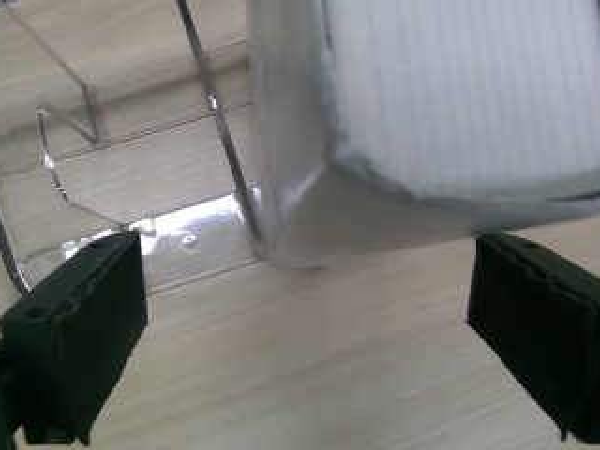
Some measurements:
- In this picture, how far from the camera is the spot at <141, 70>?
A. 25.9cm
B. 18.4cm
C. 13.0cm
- A.
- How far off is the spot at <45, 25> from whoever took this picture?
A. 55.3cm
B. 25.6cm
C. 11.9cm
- B.
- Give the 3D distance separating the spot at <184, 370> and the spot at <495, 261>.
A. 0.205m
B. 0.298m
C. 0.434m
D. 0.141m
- A.
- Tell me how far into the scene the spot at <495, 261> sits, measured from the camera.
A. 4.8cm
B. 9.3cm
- B.
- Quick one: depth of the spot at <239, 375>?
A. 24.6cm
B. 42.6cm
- A.
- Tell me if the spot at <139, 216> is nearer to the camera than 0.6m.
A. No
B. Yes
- B.
